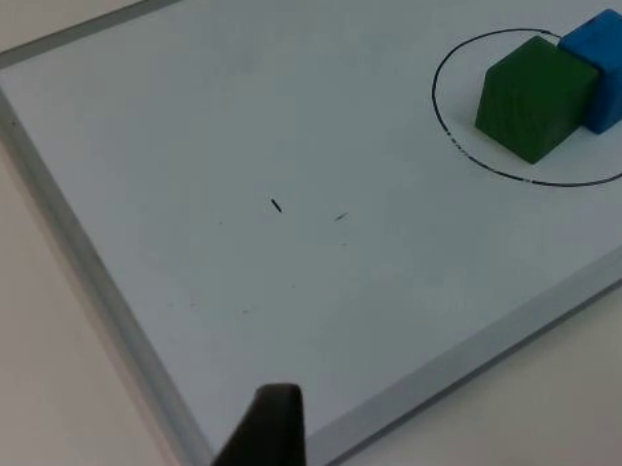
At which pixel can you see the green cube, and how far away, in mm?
(537, 98), 479 mm

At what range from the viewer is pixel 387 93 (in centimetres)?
55.9

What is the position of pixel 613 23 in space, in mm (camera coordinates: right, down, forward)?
(192, -134, 518)

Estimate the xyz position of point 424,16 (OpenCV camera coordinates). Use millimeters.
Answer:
(86, -163, 612)

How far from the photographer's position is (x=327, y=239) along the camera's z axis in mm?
480

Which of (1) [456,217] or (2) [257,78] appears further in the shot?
(2) [257,78]

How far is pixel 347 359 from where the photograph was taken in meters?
0.430

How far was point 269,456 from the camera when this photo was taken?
96mm

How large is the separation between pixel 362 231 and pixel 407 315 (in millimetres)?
63

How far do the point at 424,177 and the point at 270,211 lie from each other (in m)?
0.099

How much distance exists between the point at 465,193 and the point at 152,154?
20.2cm

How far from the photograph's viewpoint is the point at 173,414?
0.413 m

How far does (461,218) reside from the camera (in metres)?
0.487

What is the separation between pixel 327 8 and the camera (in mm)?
622

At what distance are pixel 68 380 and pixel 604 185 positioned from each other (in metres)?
0.332

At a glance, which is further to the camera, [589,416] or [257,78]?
[257,78]

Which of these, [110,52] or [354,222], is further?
[110,52]

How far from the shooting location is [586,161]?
0.514m
